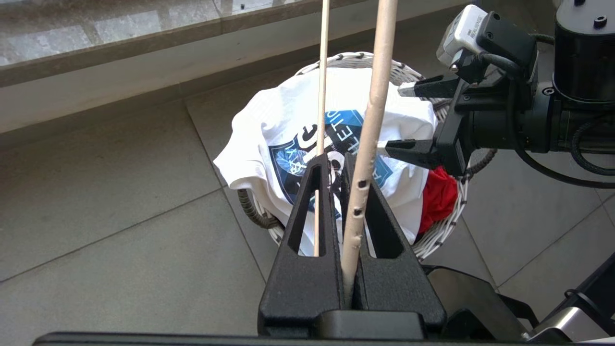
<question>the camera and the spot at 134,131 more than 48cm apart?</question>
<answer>yes</answer>
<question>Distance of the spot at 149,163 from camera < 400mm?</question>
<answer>no</answer>
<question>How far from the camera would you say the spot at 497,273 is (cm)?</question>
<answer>The spot at 497,273 lies at roughly 94.2cm from the camera.</answer>
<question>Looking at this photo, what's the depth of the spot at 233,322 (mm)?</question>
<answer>The estimated depth of the spot at 233,322 from the camera is 701mm.</answer>
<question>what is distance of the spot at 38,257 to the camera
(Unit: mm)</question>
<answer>The depth of the spot at 38,257 is 609mm.</answer>
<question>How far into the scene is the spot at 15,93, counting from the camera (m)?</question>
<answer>Seen from the camera, the spot at 15,93 lies at a depth of 0.480m.</answer>
